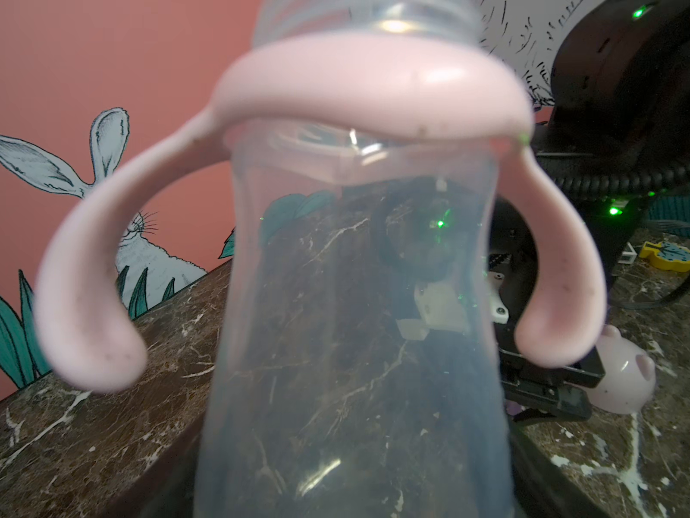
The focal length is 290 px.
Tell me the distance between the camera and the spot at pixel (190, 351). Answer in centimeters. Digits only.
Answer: 41.5
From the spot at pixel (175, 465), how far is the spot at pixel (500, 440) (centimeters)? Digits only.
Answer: 8.0
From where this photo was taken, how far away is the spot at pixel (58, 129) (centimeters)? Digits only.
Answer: 37.7
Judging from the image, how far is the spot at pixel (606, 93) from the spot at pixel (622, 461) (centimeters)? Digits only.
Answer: 30.3
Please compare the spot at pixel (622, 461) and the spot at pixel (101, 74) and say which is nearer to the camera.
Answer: spot at pixel (622, 461)
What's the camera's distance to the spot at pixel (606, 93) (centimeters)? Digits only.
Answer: 12.6
